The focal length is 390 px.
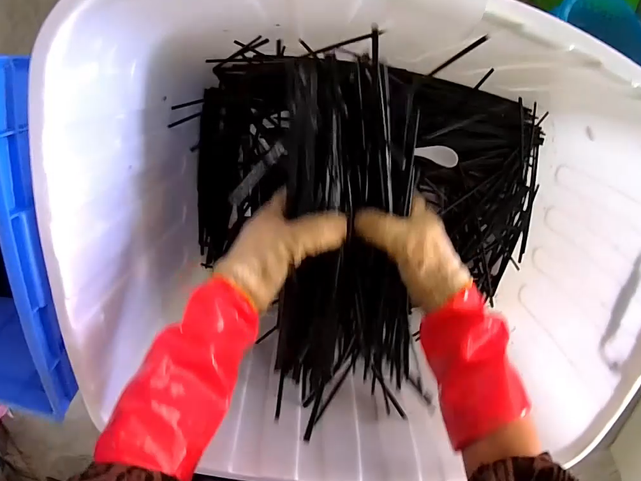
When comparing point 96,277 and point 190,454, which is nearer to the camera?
point 190,454

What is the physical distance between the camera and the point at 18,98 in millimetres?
249

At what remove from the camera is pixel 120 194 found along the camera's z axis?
0.392 m

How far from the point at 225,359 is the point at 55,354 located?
198 mm

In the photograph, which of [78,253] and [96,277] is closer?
[78,253]

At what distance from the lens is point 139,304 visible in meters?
0.466

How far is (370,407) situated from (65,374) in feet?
1.361

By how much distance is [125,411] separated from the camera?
0.279m

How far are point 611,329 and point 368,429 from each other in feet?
1.277

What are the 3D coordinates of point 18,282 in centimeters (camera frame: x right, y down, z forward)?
(-27.5, 3.0, 27.9)

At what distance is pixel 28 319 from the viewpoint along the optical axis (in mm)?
294

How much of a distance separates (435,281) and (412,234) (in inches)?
2.07

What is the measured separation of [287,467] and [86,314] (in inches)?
11.63

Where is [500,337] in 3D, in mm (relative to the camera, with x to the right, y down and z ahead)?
(181, 90, 352)

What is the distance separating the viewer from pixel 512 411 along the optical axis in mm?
310

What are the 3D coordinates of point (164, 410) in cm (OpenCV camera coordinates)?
(-12.9, 14.0, 28.7)

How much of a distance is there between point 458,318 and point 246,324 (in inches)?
8.26

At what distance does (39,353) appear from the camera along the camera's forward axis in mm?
312

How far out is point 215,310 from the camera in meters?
0.355

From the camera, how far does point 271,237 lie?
0.378m
